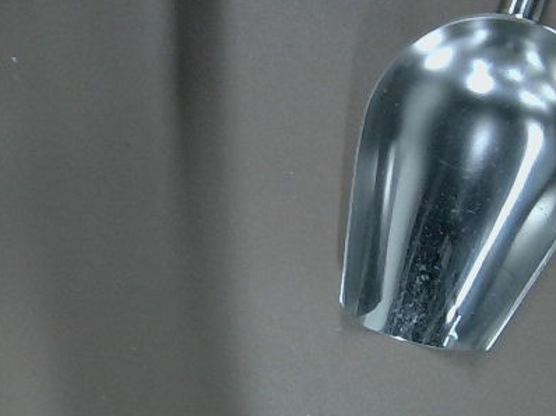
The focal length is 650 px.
### Depth of the point at 158,235 from the viewer?
30.6cm.

### In this picture, how far from the camera is the point at 175,207?
30.5cm.

### How far away does the point at 261,3 sit from the point where this was shot?
29.7cm.

### Tell me the distance between the camera and the point at 491,271.
28.1cm.

### What's the z-distance of the point at 382,261 from the camera?
29.0cm.

### I need the actual distance from the point at 382,261 to the point at 158,235, not the on-screen one.
10.5cm.

